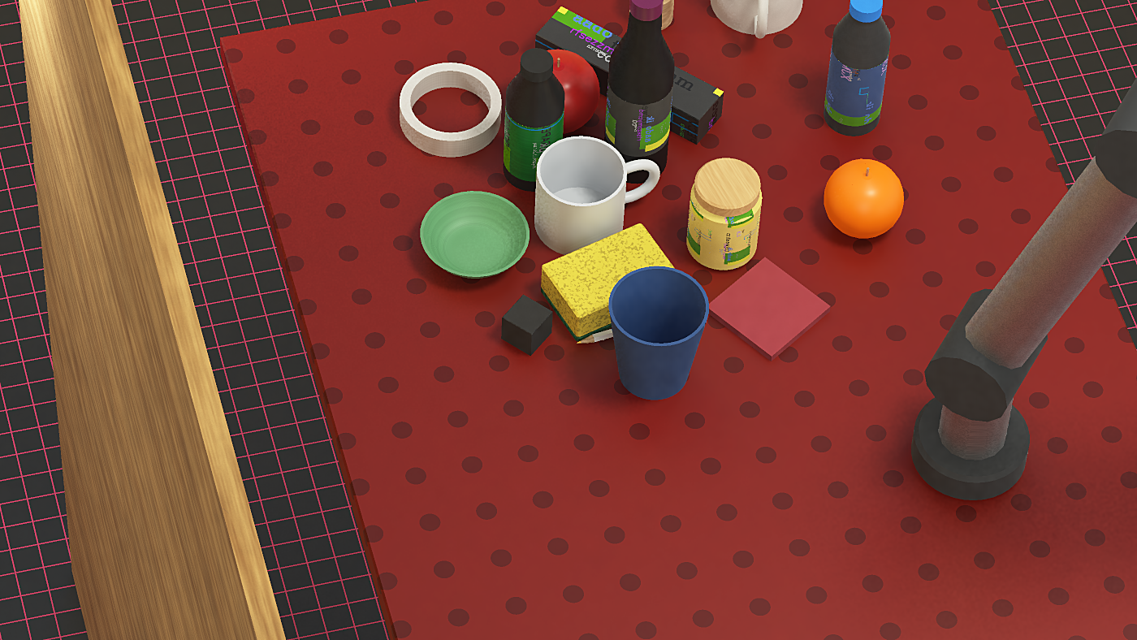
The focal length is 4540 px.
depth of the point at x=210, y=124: 538 cm
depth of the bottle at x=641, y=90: 414 cm
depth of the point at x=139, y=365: 374 cm
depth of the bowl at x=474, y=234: 419 cm
